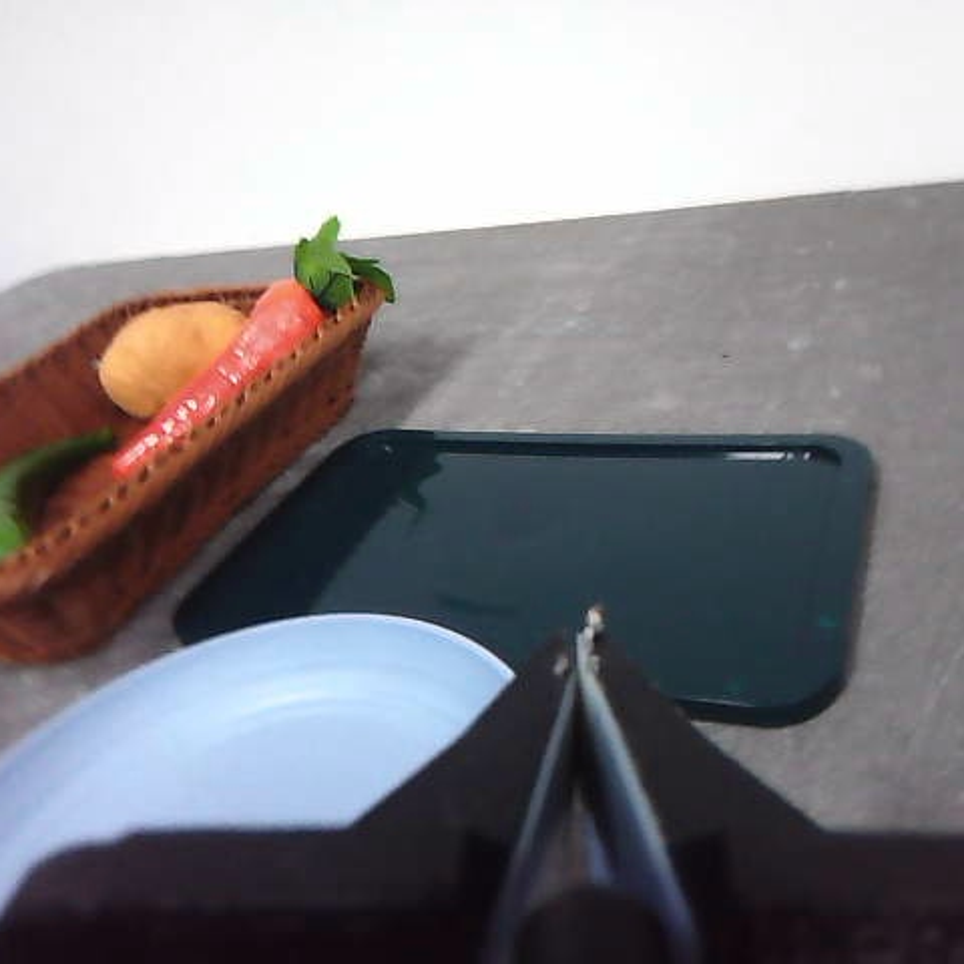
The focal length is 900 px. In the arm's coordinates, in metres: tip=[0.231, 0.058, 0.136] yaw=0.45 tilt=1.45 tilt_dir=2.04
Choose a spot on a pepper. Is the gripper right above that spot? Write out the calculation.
Pepper: at (11, 507)
Going straight down, the gripper lands: below the image
Offset right in the image: about -0.280 m
Offset up in the image: about 0.271 m
Image right, in the arm's axes = (cos(yaw), sin(yaw)) = (cos(0.45), sin(0.45)) = (0.900, 0.435)
Image up, in the arm's axes = (-sin(yaw), cos(yaw)) = (-0.435, 0.900)
Move = offset right * image right + offset up * image up = -0.280 * (0.900, 0.435) + 0.271 * (-0.435, 0.900) = (-0.370, 0.122) m
Goal = tip + move = (0.231, 0.058) + (-0.370, 0.122) = (-0.139, 0.180) m
Length of the move = sqrt((-0.370)^2 + 0.122^2) = 0.390 m
Lined up (within 0.02 m)? 0.390 >= 0.02, so no
